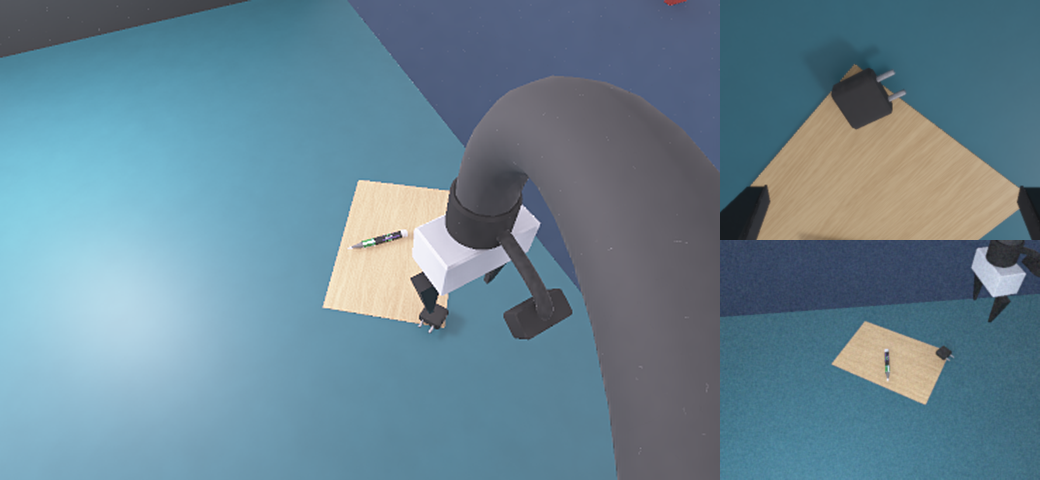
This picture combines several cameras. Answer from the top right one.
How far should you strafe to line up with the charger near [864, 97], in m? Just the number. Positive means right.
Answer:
-0.019
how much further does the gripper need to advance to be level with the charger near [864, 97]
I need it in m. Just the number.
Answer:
0.171
